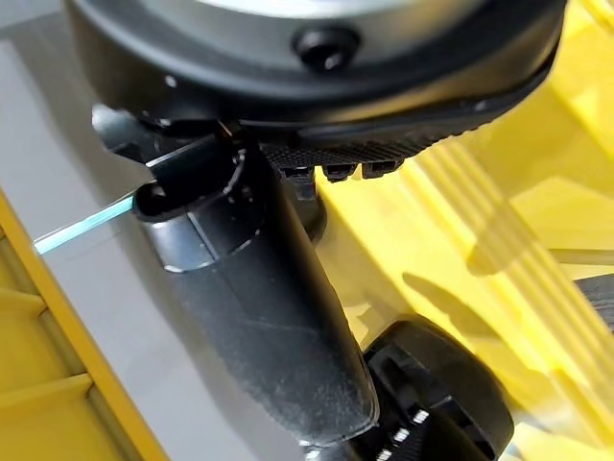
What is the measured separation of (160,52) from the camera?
0.04m

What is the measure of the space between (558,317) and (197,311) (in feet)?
0.78

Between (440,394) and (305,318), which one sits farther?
(440,394)

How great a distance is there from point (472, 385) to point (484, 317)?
0.06m

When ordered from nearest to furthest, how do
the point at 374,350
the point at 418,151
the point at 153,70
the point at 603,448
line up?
the point at 153,70 < the point at 418,151 < the point at 603,448 < the point at 374,350

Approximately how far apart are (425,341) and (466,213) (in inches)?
4.99

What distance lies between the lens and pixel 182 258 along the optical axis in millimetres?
60

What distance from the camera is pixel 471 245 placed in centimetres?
20.1

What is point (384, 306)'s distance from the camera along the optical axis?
0.34 m

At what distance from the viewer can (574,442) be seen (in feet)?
0.67

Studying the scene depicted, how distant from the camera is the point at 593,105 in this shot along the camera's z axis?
41.1cm

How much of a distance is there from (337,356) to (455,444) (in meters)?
0.18

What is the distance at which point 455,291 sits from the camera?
0.23 m

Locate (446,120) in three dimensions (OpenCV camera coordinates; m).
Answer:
(0.026, -0.023, 0.056)

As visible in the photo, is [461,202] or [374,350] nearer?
[461,202]

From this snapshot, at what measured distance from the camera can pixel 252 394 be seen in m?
0.08

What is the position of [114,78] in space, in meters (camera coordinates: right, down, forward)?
(-0.033, -0.027, 0.049)

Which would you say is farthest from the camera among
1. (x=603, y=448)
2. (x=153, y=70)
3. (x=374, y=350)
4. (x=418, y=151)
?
(x=374, y=350)

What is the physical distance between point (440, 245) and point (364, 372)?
149 millimetres

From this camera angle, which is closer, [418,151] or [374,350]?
[418,151]

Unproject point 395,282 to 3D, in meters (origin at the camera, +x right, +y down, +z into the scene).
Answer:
(0.088, 0.043, 0.293)

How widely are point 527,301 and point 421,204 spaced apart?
0.09m

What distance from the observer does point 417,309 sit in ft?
0.94
